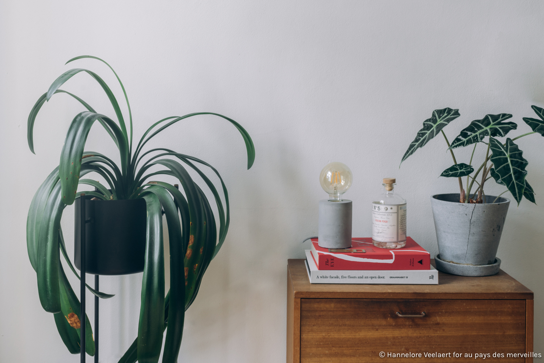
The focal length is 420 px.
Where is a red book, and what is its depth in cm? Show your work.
Pixel: (371, 257)
Opposite edges: (312, 255), (430, 257)
Size in the image = √((430 - 312)² + (257 - 255)²) = 118 px
Real size ≈ 27.1 cm
Distance from the camera = focal length · real size / size in the image = 420 · 27.1 / 118 = 96.5 cm
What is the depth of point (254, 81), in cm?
116.1
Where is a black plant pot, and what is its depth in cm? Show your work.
Pixel: (111, 236)
Opposite edges: (111, 274), (112, 200)
Size in the image = √((112 - 111)² + (274 - 200)²) = 74 px
Real size ≈ 15.8 cm
Distance from the camera = focal length · real size / size in the image = 420 · 15.8 / 74 = 89.7 cm
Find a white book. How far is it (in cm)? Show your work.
Pixel: (369, 275)
Opposite edges: (306, 270), (438, 279)
Size in the image = √((438 - 306)² + (279 - 270)²) = 132 px
Real size ≈ 30.2 cm
Distance from the camera = focal length · real size / size in the image = 420 · 30.2 / 132 = 96.1 cm
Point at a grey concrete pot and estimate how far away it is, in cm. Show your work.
Pixel: (468, 228)
Opposite edges: (433, 216), (499, 238)
Size in the image = √((499 - 433)² + (238 - 216)²) = 70 px
Real size ≈ 16.5 cm
Distance from the camera = focal length · real size / size in the image = 420 · 16.5 / 70 = 99.0 cm
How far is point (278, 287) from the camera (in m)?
1.187
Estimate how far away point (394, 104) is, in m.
1.165
